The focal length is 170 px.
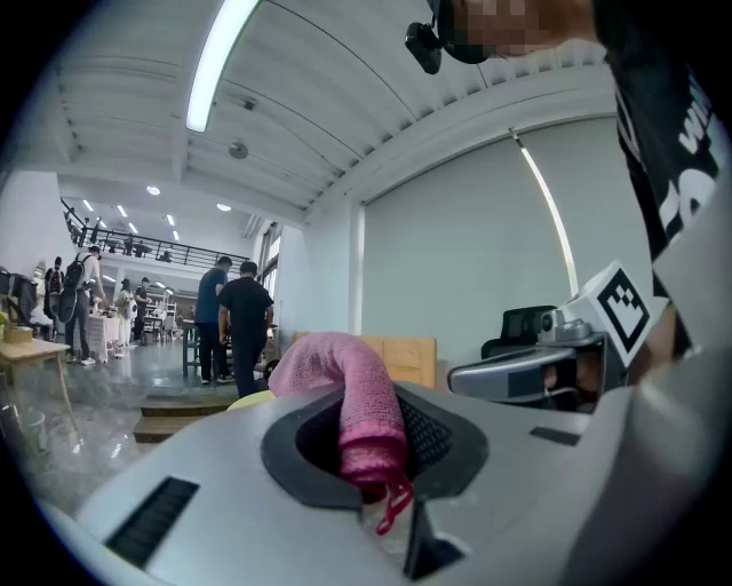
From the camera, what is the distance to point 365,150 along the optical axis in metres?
1.60

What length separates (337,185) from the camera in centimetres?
201.0

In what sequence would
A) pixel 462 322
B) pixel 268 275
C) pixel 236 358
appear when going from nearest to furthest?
pixel 462 322 < pixel 236 358 < pixel 268 275

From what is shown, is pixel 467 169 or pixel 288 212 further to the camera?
pixel 288 212

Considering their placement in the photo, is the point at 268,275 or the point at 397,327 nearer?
the point at 397,327

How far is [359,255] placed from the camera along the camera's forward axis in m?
1.89

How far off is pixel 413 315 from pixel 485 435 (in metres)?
1.42

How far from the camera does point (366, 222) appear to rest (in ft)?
6.48

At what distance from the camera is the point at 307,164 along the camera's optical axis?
173.1cm

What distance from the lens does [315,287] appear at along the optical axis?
2.20 m

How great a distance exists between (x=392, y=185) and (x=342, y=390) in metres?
2.11

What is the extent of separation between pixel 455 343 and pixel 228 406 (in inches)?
88.91

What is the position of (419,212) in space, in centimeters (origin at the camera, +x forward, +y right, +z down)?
(151.4, 48.8, -76.9)

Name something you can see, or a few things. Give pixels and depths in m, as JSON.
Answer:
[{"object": "cloth", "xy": [357, 406], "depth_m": 0.065}]

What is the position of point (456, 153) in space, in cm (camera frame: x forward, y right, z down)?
(126.2, 84.5, -132.2)

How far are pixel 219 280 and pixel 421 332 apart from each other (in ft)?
7.93

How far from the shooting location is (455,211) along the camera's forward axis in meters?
1.27

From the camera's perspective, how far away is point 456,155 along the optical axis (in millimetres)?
1281
